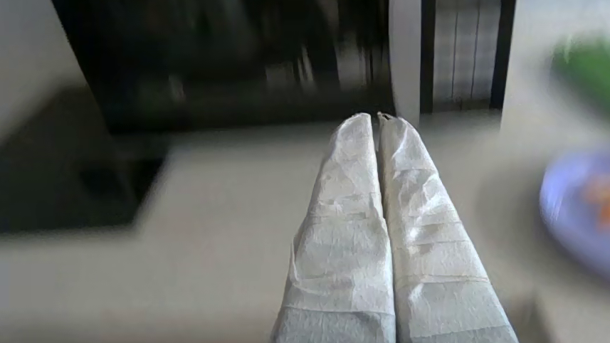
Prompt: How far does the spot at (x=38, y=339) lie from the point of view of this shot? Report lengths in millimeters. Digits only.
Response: 424

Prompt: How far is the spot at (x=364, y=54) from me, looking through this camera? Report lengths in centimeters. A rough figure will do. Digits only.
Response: 50

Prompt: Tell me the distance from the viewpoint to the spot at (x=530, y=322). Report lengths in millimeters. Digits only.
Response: 346

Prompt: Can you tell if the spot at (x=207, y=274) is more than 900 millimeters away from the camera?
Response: No

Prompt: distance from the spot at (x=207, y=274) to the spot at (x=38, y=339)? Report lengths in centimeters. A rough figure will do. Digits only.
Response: 16

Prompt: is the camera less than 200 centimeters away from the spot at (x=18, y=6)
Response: Yes

